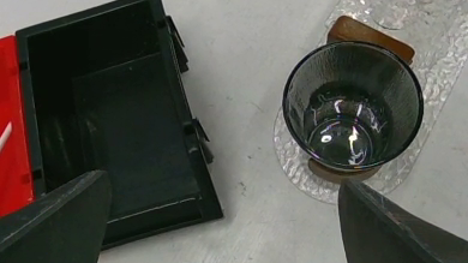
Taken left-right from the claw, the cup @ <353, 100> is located 8.5 centimeters to the right.
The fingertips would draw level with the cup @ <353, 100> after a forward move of 15.2 centimeters.
